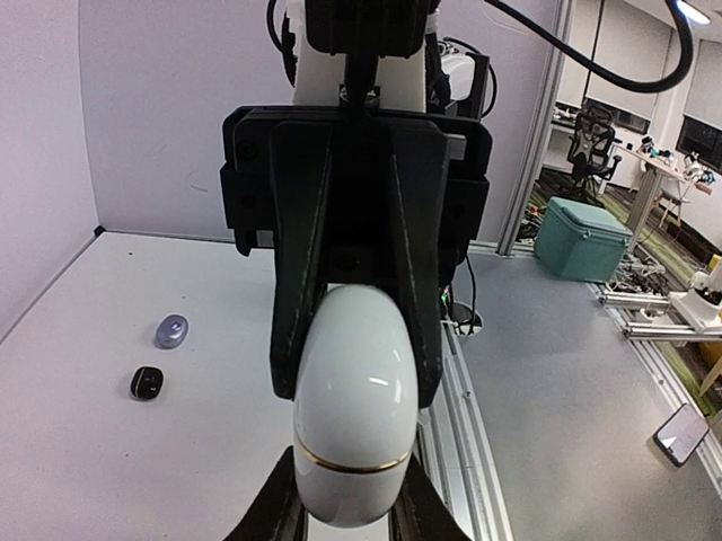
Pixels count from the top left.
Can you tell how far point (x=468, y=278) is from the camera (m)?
It's about 0.820 m away.
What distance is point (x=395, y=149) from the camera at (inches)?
The depth is 4.3 in.
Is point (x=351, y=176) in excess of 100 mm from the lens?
yes
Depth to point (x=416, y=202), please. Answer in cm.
Point (x=416, y=202) sits about 9.9 cm away.
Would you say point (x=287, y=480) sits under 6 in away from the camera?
yes
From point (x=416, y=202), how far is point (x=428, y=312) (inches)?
1.3 in or so.
